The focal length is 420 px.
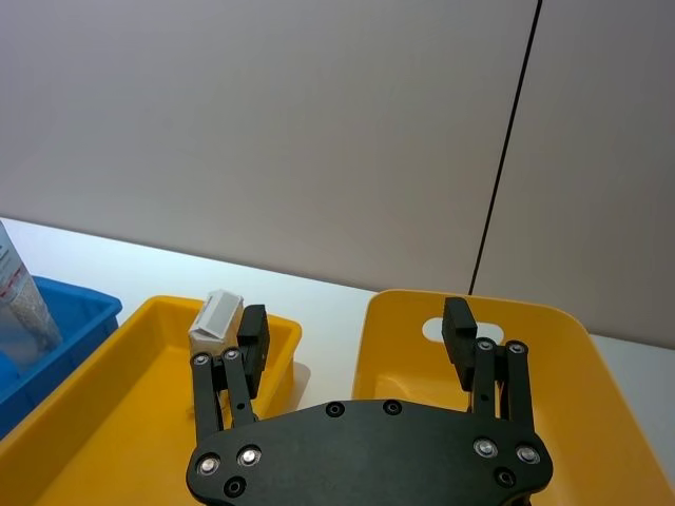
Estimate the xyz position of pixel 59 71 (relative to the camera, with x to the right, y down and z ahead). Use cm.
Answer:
(-37.2, -24.2, 54.5)

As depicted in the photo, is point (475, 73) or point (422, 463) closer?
point (422, 463)

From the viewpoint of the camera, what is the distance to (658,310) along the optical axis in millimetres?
516

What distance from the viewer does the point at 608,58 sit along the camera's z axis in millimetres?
391

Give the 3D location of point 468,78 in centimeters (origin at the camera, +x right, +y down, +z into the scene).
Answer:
(13.6, -18.3, 43.3)

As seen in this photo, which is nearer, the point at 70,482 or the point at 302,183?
the point at 70,482

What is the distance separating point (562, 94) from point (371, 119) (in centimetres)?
20.1

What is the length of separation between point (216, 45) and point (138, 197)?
0.892ft

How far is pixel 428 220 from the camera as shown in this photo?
1.760ft

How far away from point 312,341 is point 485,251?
0.251 metres

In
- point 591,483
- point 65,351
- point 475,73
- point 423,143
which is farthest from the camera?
point 423,143

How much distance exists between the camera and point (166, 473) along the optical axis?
1.189 feet

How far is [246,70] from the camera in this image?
1.599 feet

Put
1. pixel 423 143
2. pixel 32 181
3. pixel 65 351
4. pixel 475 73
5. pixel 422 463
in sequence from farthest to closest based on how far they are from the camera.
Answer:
pixel 32 181 → pixel 423 143 → pixel 475 73 → pixel 65 351 → pixel 422 463

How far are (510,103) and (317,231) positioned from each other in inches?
11.41

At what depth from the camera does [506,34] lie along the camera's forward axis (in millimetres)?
403

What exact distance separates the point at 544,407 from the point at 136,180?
1.989ft

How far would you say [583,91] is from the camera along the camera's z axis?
1.351ft

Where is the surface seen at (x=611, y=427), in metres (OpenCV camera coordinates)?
(0.209, 0.134, 0.314)

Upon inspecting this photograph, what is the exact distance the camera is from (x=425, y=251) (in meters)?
0.563

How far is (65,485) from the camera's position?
1.147 ft

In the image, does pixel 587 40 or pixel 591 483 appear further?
pixel 587 40

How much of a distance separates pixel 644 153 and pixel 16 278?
62.3cm
